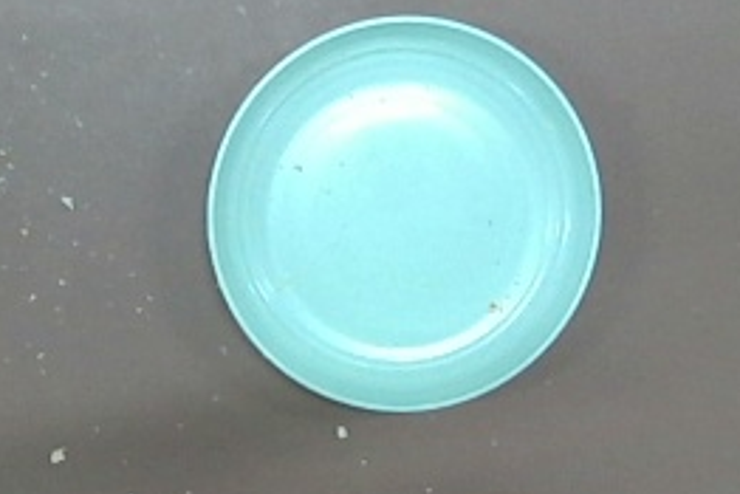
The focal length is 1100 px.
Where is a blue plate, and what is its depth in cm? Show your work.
Location: (405, 199)
Edge pixels: (230, 301), (579, 126)
Span in pixels = √((579 − 230)² + (301 − 126)²) = 390 px
True span ≈ 19.8 cm
Depth = focal length × true span ÷ span in pixels = 1100 × 19.8 ÷ 390 = 55.8 cm
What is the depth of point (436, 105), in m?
0.560
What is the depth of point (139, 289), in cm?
57.3
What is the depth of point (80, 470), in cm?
58.5
